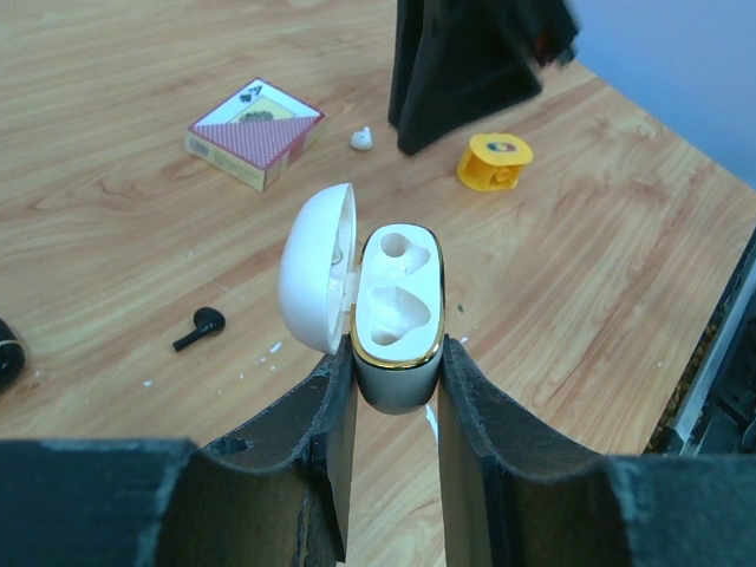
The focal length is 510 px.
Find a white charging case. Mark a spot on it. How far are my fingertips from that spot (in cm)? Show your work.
Where the fingertips would meet: at (400, 348), depth ≈ 14.9 cm
White charging case: at (383, 288), depth ≈ 12.9 cm
Forward = object depth - fingertip depth = 12.9 - 14.9 = -2.0 cm
Right of the fingertips ≈ -0.4 cm
Down from the fingertips ≈ -1.7 cm
Straight-line distance = sqrt(forward^2 + right^2 + down^2) = sqrt((-2.0)^2 + (-0.4)^2 + (-1.7)^2) = 2.7 cm
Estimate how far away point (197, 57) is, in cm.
43.4
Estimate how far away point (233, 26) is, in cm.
47.6
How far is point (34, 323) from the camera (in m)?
0.27
